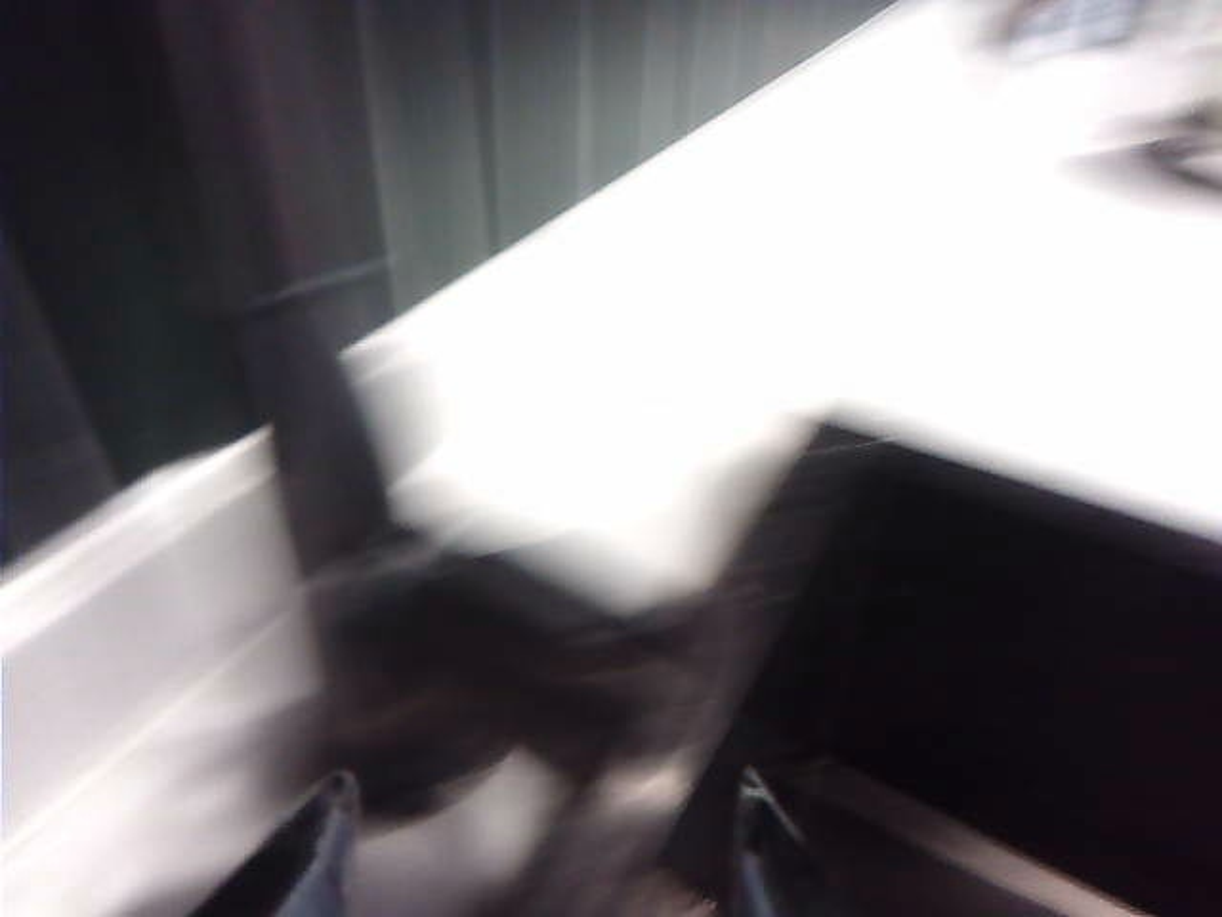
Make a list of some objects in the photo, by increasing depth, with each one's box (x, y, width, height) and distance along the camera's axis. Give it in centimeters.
- dark curtain: [0, 0, 886, 554]; 20.6 cm
- black object: [670, 443, 552, 472]; 37.8 cm

